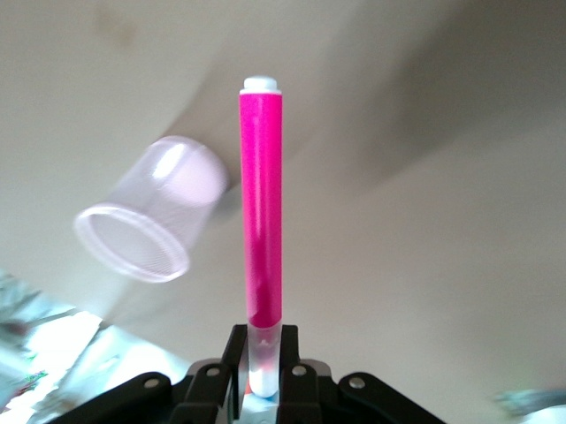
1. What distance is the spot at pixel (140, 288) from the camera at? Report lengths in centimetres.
Looks like 55.7 centimetres.
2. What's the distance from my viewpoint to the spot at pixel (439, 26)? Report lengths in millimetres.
196 millimetres, roughly.
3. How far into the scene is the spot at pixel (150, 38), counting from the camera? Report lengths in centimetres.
Maybe 24.6 centimetres.
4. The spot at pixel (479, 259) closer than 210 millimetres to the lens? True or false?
False
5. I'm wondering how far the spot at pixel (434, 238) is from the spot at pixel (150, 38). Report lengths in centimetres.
I'd say 28.5 centimetres.
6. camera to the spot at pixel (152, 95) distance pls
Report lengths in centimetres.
About 28.1 centimetres.
